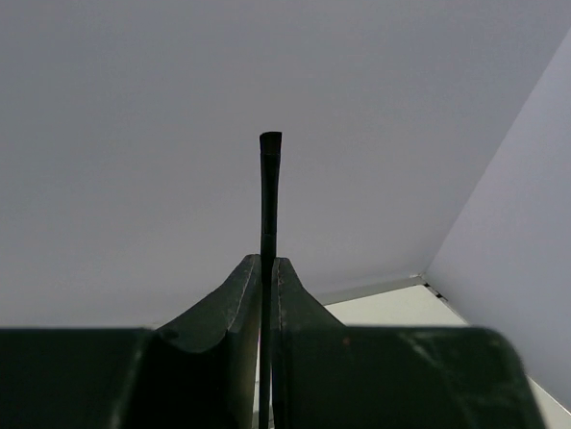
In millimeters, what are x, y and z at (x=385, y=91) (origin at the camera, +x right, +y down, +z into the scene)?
(109, -132, 409)

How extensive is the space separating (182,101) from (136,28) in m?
0.06

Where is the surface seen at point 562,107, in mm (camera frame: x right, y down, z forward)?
(396, -153, 537)

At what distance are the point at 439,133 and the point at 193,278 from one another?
1.200 feet

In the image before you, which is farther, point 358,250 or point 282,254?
point 358,250

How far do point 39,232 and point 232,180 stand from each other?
0.554 feet

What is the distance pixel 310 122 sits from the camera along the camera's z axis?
379 millimetres

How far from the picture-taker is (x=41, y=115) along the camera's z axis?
255 millimetres

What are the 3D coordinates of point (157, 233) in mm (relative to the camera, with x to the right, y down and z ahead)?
(-123, 18, 357)

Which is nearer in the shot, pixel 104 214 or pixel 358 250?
pixel 104 214

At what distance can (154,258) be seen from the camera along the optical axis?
0.37m

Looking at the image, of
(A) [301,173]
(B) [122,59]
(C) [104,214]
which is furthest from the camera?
(A) [301,173]

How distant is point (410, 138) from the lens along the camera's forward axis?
1.559 feet

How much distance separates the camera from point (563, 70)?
536mm

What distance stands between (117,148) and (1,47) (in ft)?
0.31

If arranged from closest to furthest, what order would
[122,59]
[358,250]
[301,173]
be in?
[122,59] < [301,173] < [358,250]

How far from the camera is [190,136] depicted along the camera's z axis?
1.051 feet

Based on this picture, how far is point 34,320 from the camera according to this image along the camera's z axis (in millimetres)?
340

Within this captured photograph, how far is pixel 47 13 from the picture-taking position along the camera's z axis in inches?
8.95

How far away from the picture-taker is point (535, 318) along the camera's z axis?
56.2cm

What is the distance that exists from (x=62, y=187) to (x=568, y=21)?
0.65 m

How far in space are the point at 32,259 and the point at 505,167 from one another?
0.64 meters

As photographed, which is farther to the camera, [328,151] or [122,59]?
[328,151]
